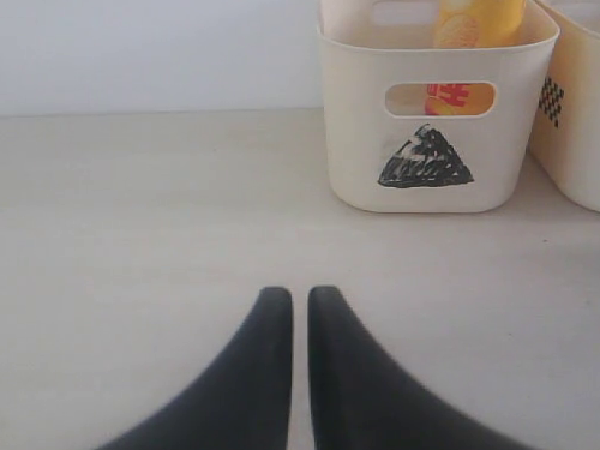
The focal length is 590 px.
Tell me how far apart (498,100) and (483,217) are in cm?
10.8

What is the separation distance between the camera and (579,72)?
0.444 meters

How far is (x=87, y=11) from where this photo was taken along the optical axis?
0.625 meters

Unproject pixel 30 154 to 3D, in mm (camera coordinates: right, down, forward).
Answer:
(-276, -73, 608)

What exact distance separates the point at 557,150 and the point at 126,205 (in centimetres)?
37.0

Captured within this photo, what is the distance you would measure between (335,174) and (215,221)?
0.353ft

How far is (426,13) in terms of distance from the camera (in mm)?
615

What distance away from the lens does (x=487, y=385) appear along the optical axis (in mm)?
343

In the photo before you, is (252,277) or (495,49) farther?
(252,277)

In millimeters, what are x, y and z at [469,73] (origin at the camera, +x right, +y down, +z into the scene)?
(116, -104, 401)

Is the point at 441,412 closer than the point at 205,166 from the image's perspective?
Yes

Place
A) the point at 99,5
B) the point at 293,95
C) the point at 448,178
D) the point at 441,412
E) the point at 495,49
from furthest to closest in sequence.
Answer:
the point at 293,95
the point at 99,5
the point at 448,178
the point at 495,49
the point at 441,412

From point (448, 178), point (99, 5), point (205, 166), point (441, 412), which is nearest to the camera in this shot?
point (441, 412)

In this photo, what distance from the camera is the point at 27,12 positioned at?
62.6cm

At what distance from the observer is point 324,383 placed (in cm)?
8.8

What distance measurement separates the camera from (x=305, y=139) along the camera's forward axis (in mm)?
621

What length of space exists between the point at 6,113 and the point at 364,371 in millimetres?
724

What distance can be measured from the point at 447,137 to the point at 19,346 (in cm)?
32.3

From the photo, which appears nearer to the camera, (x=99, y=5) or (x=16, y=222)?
(x=16, y=222)

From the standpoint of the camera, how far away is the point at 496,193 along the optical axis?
47.7 centimetres

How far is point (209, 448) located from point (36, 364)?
1.132 ft

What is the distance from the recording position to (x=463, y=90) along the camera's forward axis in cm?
44.6

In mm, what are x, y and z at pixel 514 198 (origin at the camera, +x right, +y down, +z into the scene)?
(185, -23, 511)
